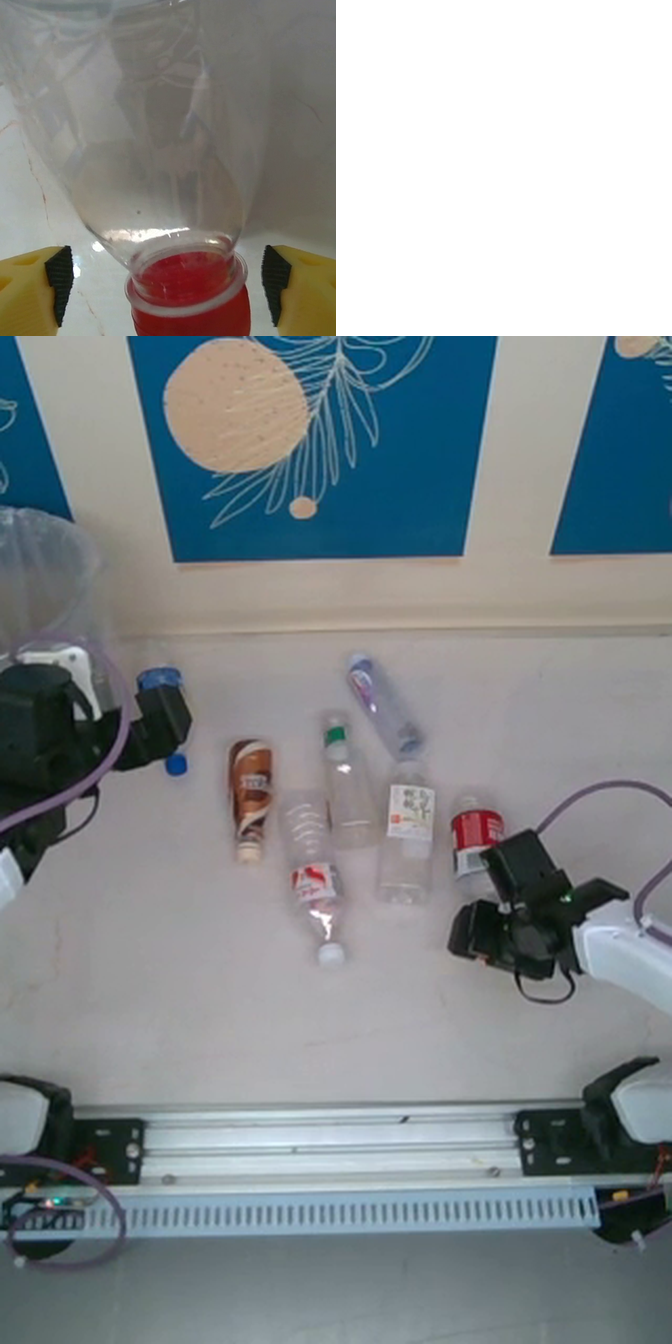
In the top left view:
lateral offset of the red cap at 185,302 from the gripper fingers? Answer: 0.4cm right
